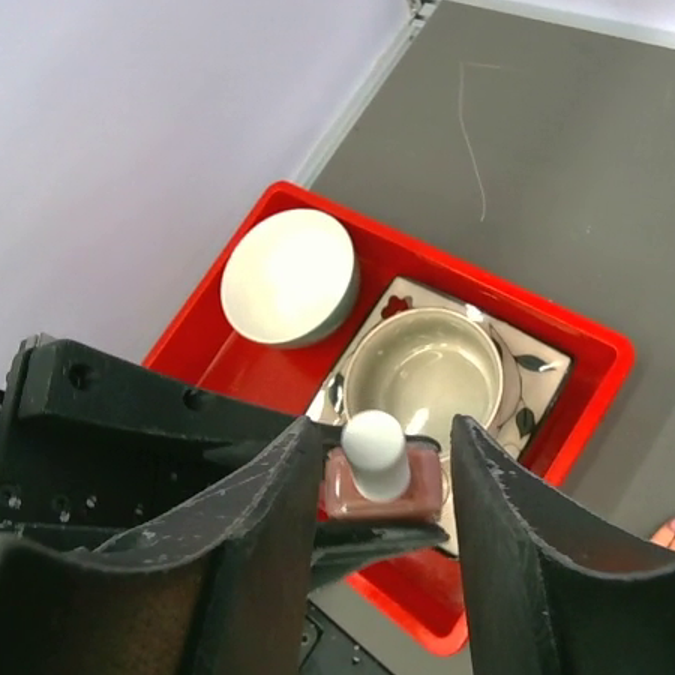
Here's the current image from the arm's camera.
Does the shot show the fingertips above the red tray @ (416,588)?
yes

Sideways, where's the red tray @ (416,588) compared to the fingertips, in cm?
1.8cm right

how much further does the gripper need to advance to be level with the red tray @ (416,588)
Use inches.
3.5in

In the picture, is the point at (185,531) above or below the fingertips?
below

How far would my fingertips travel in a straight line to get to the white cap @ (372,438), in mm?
5mm

